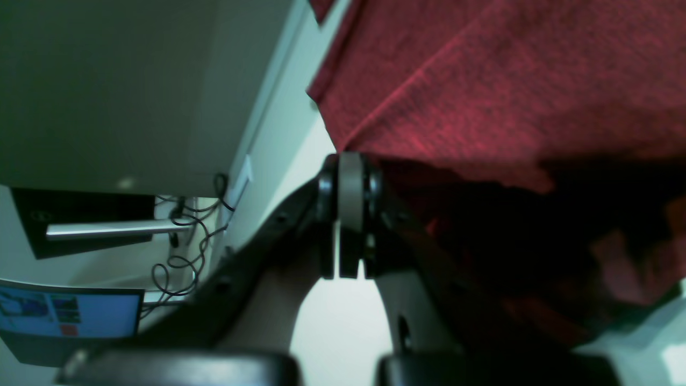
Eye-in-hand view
- Guess how far the screen @ column 69, row 316 is from the lens. (in centimeters)
- Around 79.2 cm
- How far into the scene is the point at column 313, row 316, counting from the camera? (in centimeters)
- Around 35.3 cm
- Let me know the depth of the point at column 219, row 78. (in centimeters)
- Around 53.3 cm
- How much further from the camera does the point at column 111, row 272 appear to be than the point at column 507, row 107? (in centimeters)
- Around 148.0 cm
- Which has more distance from the camera: the point at column 666, row 357 or the point at column 57, row 184?
- The point at column 57, row 184
- Compute the depth of the point at column 71, row 162 in camera coordinates. (in centimeters)
- Around 57.4 cm
